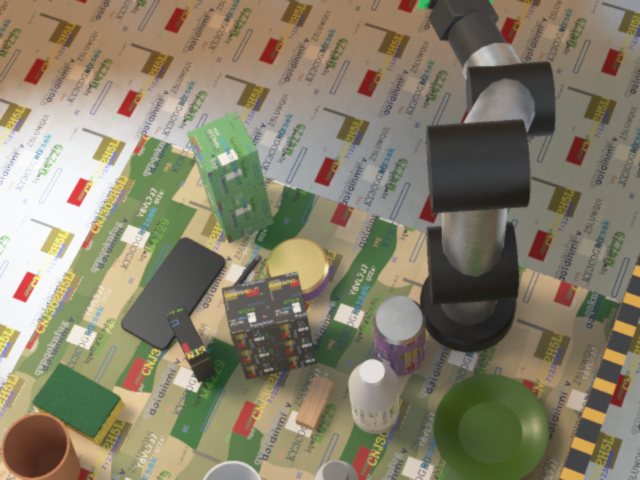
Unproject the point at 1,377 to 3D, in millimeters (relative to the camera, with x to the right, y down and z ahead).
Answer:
(-653, 282, 2634)

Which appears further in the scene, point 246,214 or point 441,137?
point 246,214

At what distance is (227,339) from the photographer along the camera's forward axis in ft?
5.70

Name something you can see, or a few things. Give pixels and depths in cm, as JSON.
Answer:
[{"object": "bottle", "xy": [374, 396], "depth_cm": 155.9}, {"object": "cup", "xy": [39, 449], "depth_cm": 166.2}]

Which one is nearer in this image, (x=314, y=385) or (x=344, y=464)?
(x=344, y=464)

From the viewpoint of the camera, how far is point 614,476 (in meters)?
2.46

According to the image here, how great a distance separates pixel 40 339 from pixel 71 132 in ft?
3.93

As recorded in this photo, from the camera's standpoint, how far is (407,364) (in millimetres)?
1657

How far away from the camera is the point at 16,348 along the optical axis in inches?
104.73

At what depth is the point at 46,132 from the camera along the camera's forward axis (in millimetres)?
2884

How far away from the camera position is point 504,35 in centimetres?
291.4

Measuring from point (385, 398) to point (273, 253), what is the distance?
29.1 cm

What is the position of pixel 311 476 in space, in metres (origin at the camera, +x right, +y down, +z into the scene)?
(-0.011, 0.303, 1.646)

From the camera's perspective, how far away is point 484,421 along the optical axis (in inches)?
65.29

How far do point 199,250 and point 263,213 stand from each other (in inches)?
4.14

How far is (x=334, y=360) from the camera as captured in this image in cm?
171.3

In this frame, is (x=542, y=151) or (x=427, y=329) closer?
(x=427, y=329)

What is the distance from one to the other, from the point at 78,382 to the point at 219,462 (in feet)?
0.70
